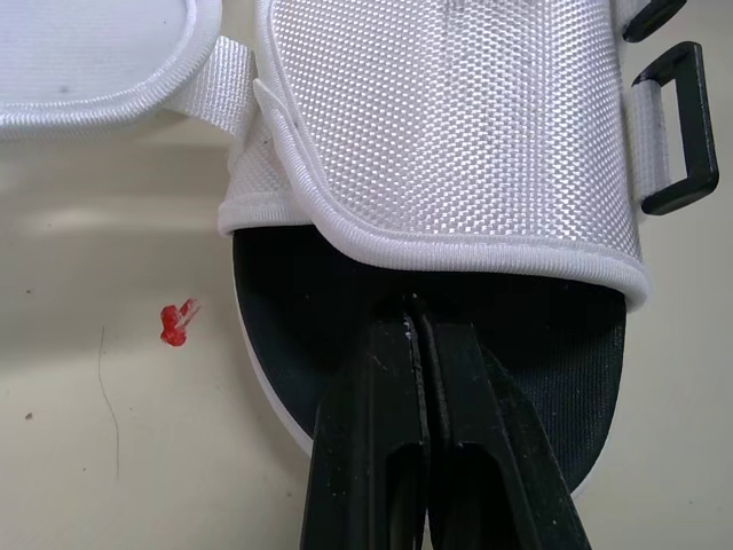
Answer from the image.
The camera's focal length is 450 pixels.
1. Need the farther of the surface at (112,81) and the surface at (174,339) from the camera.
surface at (174,339)
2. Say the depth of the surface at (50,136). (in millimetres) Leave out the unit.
93
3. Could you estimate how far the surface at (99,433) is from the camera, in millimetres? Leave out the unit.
108
